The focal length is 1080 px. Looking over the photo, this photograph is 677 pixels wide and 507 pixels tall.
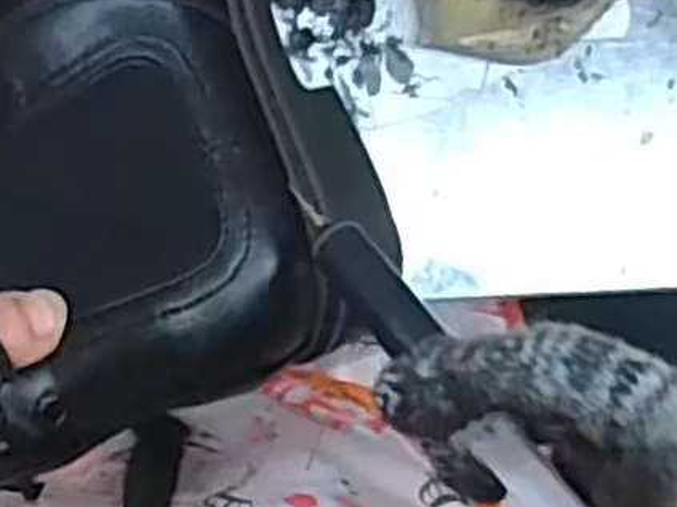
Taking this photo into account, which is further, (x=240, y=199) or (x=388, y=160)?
(x=388, y=160)

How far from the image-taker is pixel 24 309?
284 millimetres

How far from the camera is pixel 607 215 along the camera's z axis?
0.49 meters

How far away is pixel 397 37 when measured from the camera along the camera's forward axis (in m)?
0.47

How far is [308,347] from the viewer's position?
0.36 m

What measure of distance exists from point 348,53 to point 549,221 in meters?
0.12

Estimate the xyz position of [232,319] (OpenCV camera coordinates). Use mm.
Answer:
(-33, 20, 333)

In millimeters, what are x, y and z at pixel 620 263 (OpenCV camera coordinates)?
(124, 5, 485)

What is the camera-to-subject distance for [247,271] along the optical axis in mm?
336

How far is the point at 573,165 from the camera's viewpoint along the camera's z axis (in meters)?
0.48

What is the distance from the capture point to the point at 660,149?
0.49m

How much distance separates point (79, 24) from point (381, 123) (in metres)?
0.16

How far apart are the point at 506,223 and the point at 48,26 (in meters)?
0.23

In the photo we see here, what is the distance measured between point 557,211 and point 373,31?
11.3 cm

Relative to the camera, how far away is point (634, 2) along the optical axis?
0.49m

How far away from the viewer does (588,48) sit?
484 mm

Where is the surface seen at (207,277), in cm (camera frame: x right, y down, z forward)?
(-4.0, 0.7, 32.9)

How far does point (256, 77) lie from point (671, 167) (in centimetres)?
22.5

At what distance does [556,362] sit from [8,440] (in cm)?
14.6
